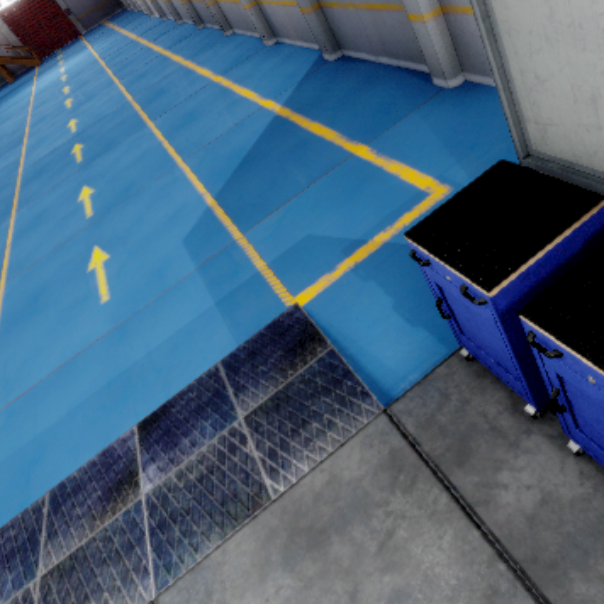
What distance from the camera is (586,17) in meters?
2.22

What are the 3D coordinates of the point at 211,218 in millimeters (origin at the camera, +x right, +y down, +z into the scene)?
(-1301, -1276, 8188)

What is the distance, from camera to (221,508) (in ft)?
13.7

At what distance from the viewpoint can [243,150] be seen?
9486 millimetres

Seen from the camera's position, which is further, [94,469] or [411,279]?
[94,469]

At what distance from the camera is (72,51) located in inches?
1450

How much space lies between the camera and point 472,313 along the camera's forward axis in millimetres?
3082

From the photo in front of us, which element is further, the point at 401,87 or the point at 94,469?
the point at 401,87

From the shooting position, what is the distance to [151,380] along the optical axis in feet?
19.9

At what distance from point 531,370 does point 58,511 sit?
4432 millimetres

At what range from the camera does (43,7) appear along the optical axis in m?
41.4

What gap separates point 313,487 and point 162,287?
4.32 m

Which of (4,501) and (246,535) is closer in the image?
(246,535)

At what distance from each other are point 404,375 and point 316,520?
1.30m

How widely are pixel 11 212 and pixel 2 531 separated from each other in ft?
34.1

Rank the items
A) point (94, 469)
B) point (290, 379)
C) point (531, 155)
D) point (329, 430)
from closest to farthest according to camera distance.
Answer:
point (531, 155) < point (329, 430) < point (290, 379) < point (94, 469)

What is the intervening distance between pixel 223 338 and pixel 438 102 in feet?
14.3

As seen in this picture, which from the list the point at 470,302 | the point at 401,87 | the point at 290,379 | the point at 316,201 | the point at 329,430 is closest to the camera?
the point at 470,302

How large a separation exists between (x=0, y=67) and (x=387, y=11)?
135ft

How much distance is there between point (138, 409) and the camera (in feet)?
19.2

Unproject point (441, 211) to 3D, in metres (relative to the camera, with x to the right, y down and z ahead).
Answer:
(0.85, -0.55, 3.16)

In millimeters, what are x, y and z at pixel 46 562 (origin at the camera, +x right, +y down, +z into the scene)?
(-2051, 2110, 4870)

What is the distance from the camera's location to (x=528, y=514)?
117 inches
